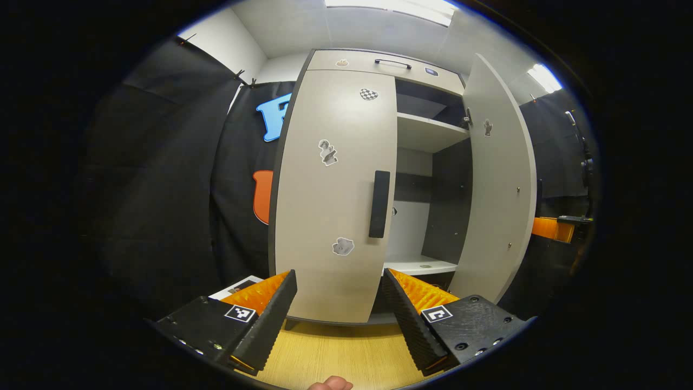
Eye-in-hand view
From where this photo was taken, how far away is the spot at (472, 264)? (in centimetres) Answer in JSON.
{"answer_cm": 32.0}

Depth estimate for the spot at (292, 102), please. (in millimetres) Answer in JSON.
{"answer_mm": 339}

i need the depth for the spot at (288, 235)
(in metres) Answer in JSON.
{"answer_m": 0.351}

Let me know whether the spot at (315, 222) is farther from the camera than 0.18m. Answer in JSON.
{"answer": true}

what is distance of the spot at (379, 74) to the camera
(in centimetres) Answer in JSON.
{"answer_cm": 35.1}

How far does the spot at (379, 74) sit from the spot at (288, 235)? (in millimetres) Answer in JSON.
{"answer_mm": 517}

